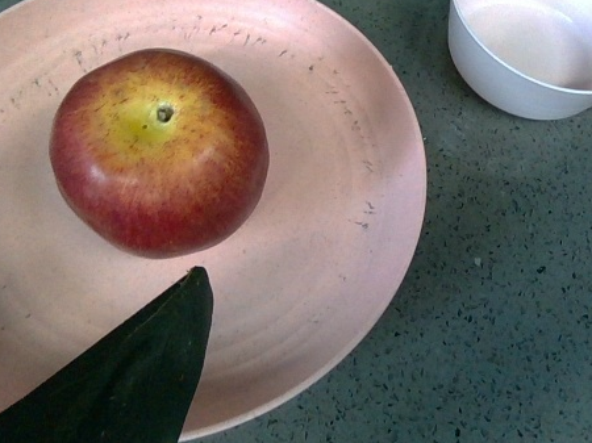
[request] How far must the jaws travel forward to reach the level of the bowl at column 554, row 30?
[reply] The gripper's remaining advance to be level with the bowl at column 554, row 30 is 25.9 centimetres.
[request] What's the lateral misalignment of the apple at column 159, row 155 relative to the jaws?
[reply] The left/right displacement of the apple at column 159, row 155 relative to the tool tip is 7.9 centimetres left.
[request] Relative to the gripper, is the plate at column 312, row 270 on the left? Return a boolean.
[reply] True
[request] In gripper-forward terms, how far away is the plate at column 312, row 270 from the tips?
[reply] The gripper's remaining advance to be level with the plate at column 312, row 270 is 10.6 centimetres.
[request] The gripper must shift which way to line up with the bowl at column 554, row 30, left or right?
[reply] To reach the bowl at column 554, row 30, the hand has to go right.
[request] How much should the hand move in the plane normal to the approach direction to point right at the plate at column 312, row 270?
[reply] Aligning the claw with the plate at column 312, row 270 in the tool frame takes 3.5 centimetres left and 8.3 centimetres down.
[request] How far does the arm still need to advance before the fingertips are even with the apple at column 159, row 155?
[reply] In the gripper's forward direction, the gap from the tips to the apple at column 159, row 155 measures 7.7 centimetres.
